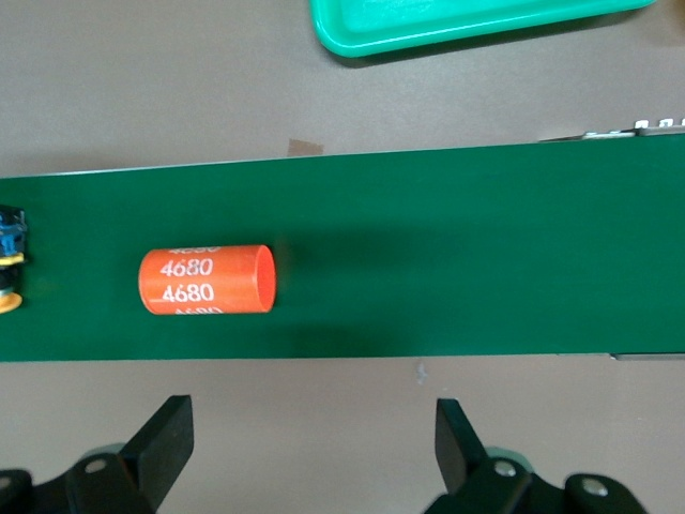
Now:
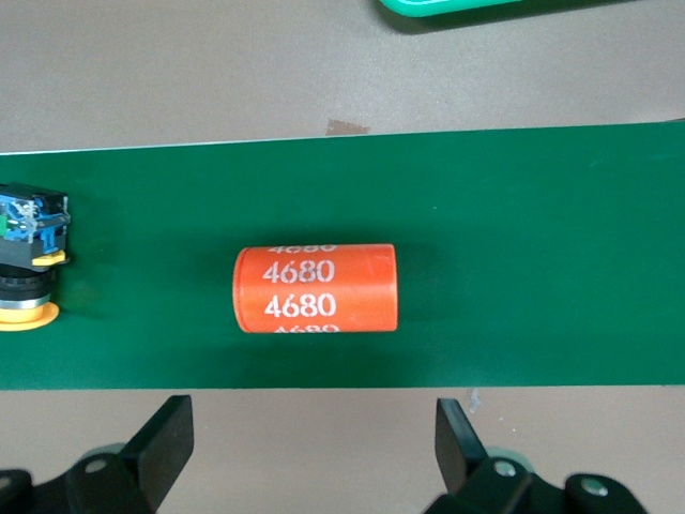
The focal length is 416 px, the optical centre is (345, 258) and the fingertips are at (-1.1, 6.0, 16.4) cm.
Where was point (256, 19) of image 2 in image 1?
[227, 59]
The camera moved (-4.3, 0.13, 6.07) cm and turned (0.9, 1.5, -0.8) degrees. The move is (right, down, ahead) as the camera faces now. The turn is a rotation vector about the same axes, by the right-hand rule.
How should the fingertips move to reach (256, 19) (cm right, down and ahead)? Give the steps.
Same point in image 1: (227, 59)
Lens distortion: small
Without the rotation = (227, 59) rotated by (-0.9, -1.5, 0.8) degrees = (219, 64)
Shift in y = 64 − 19 = 45 px
Pixels from centre = 64 − 258 = -194 px
Depth = (focal length × move down − pixels from centre × move ahead) / shift = (416 × 0.13 − (-194) × 6.07) / 45 = (54.08 − (-1177.58)) / 45 = 1231.66 / 45 = 27.4 cm
Right of the camera ≈ -5.9 cm
Down from the camera ≈ -16.0 cm
From the fingertips = (right, down, depth) − fingertips = (-5.9, -16.0, 27.4) − (-1.1, 6.0, 16.4) = (-4.8, -22.0, 11.0) cm
Would the fingertips close on that exact spot? no
